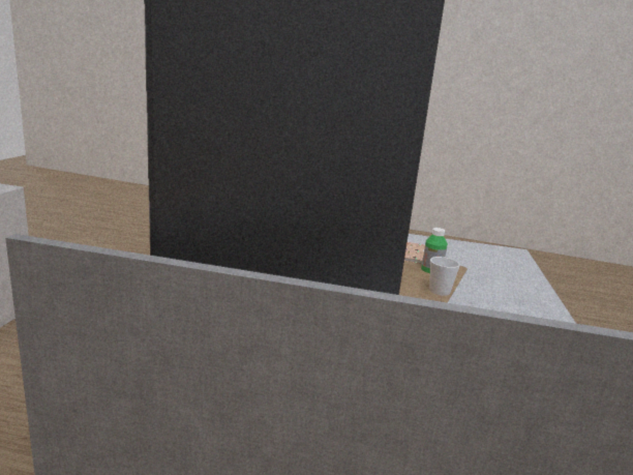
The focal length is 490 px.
Question: what is distance of the bottle located at [433, 247] to the camera
Tell me briefly.
Answer: Around 1314 mm.

Question: Which lies at a shorter distance from the camera: the cup located at [443, 274] or pixel [301, 266]? Answer in a sentence.
Answer: That's pixel [301, 266].

Question: Which of pixel [304, 2] and pixel [412, 260] is at the greater distance from the camera? Answer in a sentence.
Answer: Pixel [412, 260] is farther.

Question: Could you check which is nearer to the camera, pixel [410, 263] or pixel [287, 3]? Answer in a sentence.
Answer: Pixel [287, 3] is in front.

Question: the depth at pixel [418, 258]? Answer in a sentence.
Answer: I'd estimate 1410 mm.

Question: Estimate the distance that separates the bottle located at [433, 247] and pixel [461, 316]. Tell me briefly.
Answer: Estimated: 718 mm.

Question: Tell me the distance between the camera and pixel [461, 316]. Tell me briefly.
Answer: Roughly 612 mm from the viewpoint.

Question: How much distance lies between the cup located at [443, 274] and pixel [287, 3], point to point? Answer in a sentence.
Answer: It comes to 733 mm.

